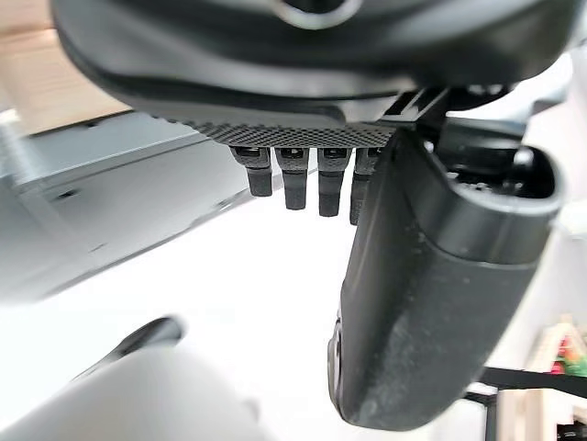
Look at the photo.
estimated depth of the point at (x=476, y=347) - 6.3 cm
the point at (x=156, y=16)–the point at (x=476, y=347) distance - 8.5 cm
the point at (x=421, y=349) to the point at (x=305, y=175) straight line - 10.8 cm
Euclidean distance the point at (x=384, y=371) to the point at (x=346, y=67) - 7.1 cm
sensor-to-point at (x=305, y=175) distance - 15.3 cm
depth to the point at (x=447, y=344) - 6.4 cm
the point at (x=421, y=349) distance from lens - 6.7 cm
